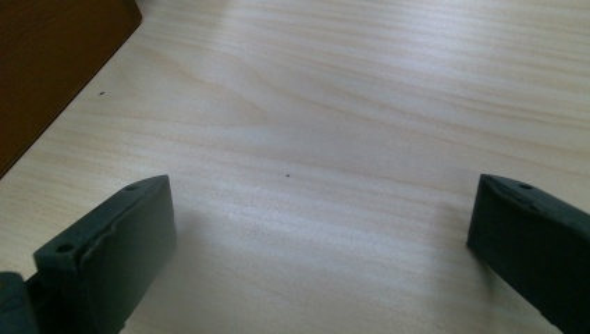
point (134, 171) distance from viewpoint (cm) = 10.8
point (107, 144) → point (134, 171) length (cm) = 1.7
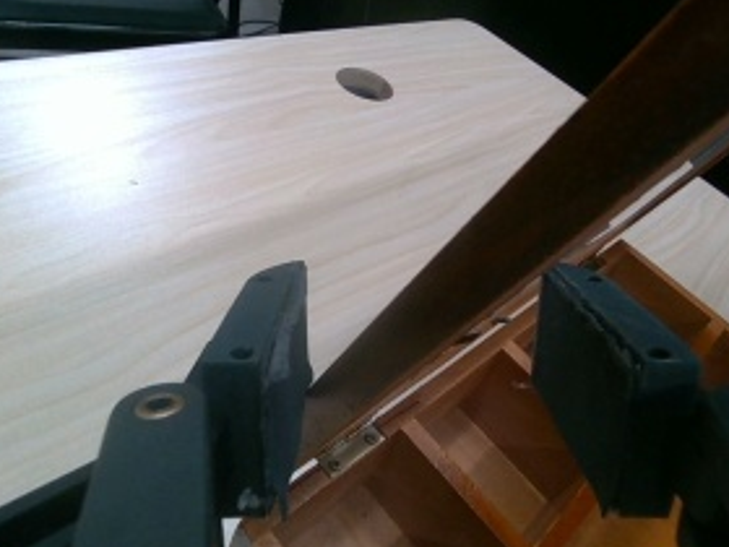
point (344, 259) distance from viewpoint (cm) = 32.1
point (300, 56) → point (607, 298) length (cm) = 43.3
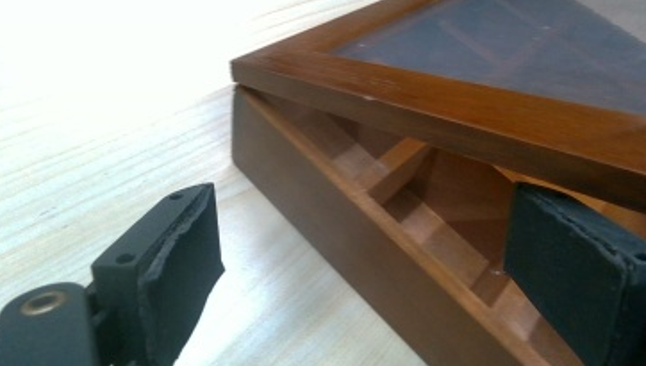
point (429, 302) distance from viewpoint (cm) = 13.8
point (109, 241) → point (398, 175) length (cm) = 13.4
